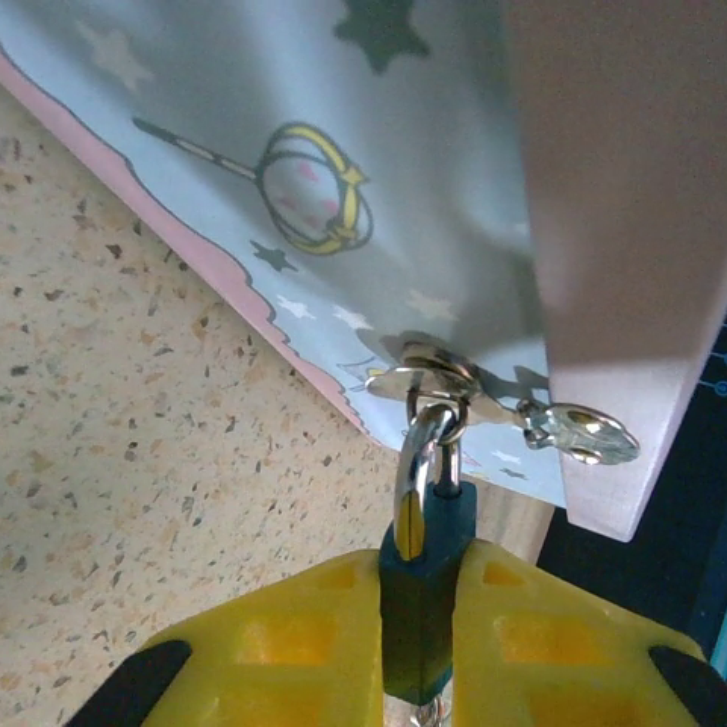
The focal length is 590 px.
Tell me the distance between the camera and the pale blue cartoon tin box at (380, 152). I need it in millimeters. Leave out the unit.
54
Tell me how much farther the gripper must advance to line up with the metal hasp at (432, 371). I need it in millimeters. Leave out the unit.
8
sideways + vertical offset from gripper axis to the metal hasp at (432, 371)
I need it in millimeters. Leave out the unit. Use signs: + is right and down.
(+2, -33)
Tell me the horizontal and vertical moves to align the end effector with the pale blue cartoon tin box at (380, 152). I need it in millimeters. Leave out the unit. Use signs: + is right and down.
(-4, -66)
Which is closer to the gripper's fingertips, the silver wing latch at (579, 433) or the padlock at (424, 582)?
padlock
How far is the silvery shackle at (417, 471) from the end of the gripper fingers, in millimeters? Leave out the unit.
22
